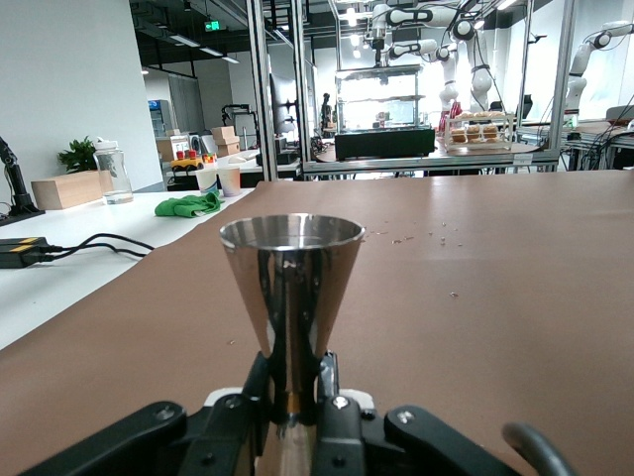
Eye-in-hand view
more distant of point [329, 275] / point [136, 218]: point [136, 218]
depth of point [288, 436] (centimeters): 13
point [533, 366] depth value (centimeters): 32
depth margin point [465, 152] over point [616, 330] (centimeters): 157
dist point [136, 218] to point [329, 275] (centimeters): 102
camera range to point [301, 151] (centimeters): 195
